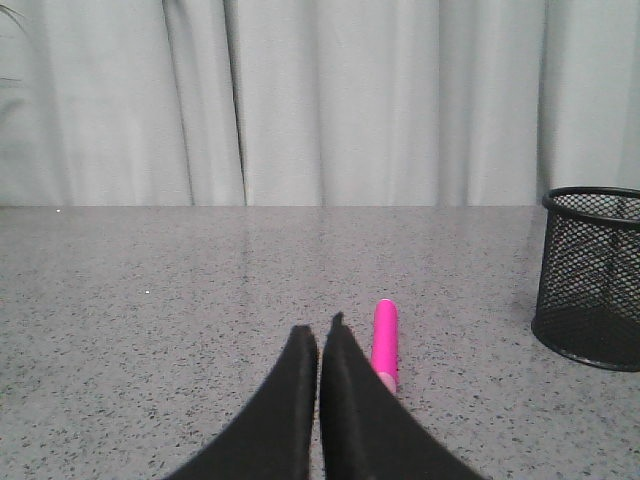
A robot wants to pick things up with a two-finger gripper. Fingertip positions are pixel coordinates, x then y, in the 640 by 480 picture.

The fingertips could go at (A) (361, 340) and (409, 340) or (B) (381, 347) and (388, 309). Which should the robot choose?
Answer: A

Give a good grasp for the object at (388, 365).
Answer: [[355, 345], [414, 350]]

